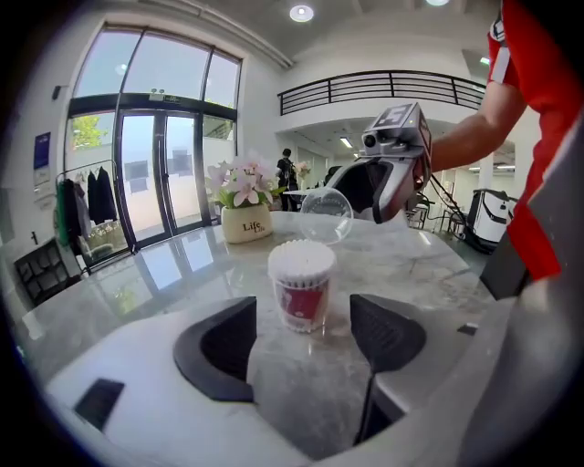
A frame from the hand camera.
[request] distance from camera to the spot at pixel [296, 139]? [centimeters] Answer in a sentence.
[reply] The spot at pixel [296, 139] has a depth from the camera of 375.8 centimeters.
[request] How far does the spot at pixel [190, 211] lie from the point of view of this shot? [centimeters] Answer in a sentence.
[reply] The estimated depth of the spot at pixel [190, 211] from the camera is 219.9 centimeters.
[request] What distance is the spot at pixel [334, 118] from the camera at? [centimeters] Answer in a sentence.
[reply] Along the camera's viewing axis, the spot at pixel [334, 118] is 241.4 centimeters out.
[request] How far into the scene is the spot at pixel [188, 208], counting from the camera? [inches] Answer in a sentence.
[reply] The distance from the camera to the spot at pixel [188, 208] is 85.1 inches.
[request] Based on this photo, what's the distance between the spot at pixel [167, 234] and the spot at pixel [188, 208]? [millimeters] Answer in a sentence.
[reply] The spot at pixel [167, 234] and the spot at pixel [188, 208] are 611 millimeters apart.
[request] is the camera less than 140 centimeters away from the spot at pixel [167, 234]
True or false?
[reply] False
